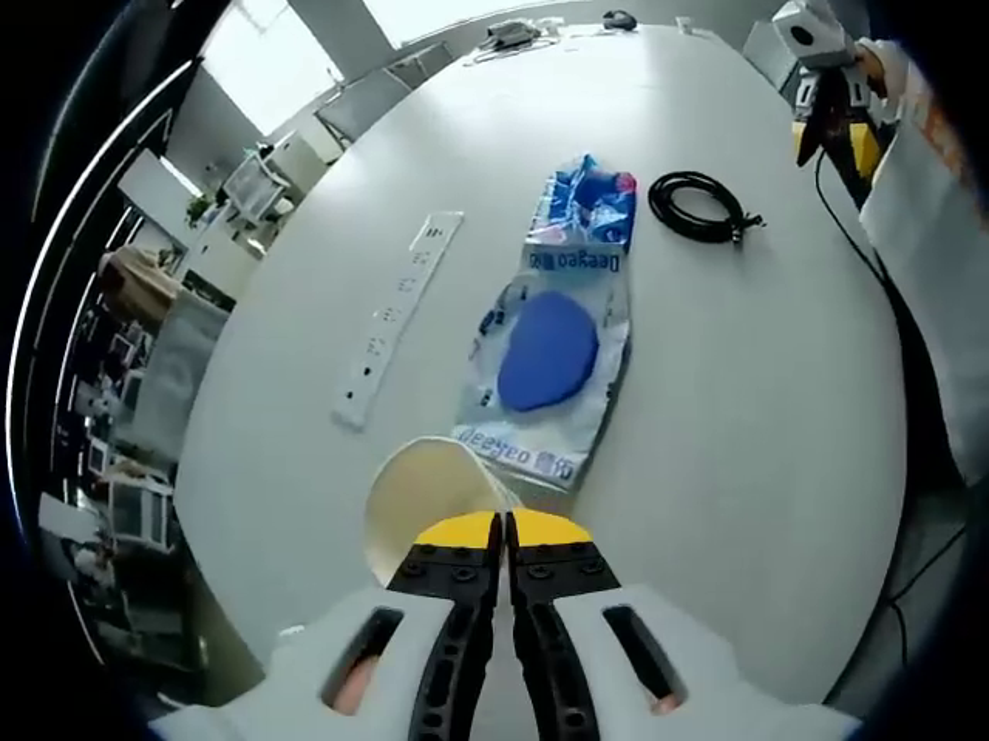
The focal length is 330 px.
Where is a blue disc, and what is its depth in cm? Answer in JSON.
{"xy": [547, 366], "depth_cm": 25.5}
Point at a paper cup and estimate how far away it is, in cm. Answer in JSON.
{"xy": [435, 479], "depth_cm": 13.1}
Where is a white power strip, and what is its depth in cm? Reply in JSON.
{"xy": [356, 394], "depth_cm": 32.6}
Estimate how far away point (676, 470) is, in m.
0.205
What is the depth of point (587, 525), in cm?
21.0
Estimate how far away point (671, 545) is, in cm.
18.4
